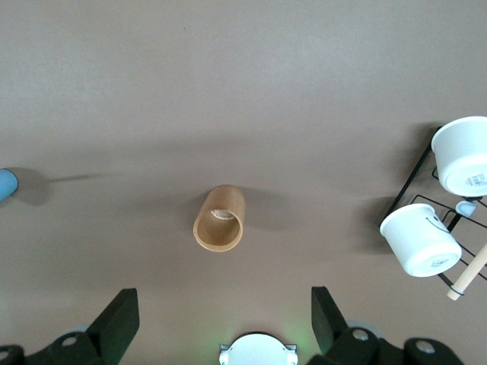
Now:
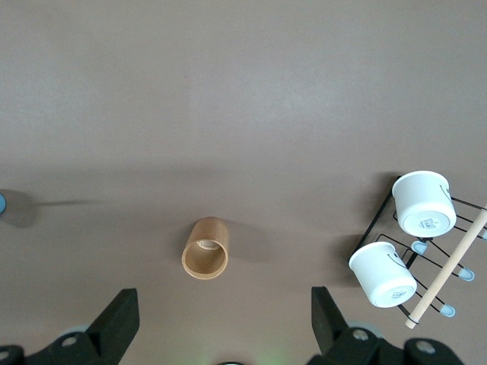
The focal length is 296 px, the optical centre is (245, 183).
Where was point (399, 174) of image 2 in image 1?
[439, 124]
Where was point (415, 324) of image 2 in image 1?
[460, 295]
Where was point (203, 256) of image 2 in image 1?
[218, 227]
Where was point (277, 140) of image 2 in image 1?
[293, 94]
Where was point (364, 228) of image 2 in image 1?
[397, 189]
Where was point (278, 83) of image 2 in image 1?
[291, 25]
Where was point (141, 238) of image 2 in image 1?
[154, 210]
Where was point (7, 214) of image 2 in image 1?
[20, 192]
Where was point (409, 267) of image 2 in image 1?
[451, 231]
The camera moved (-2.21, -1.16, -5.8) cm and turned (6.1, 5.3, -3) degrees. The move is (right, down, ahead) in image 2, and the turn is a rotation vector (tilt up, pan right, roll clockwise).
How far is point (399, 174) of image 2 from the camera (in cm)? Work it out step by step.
Match in image 1: (439, 124)
Lens distortion: small
With the camera's turn undone = (439, 124) rotated by (-6.1, -5.3, 3) degrees = (402, 167)
Parallax in y = 167 − 174 = -7 px, too small to triangulate
Depth by eye ≈ 63.4 cm
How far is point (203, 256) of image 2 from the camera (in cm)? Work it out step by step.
Match in image 1: (218, 227)
Lens distortion: small
With the camera's turn undone = (218, 227) rotated by (-6.1, -5.3, 3) degrees = (186, 258)
Parallax in x = 186 − 203 = -17 px
Pixels from centre = 186 − 245 = -59 px
Depth = (focal length × move right − pixels from centre × move ahead) / parallax = (296 × (-2.21) − (-59) × (-5.8)) / (-17) = (-654.16 − 342.2) / (-17) = -996.36 / (-17) = 58.6 cm
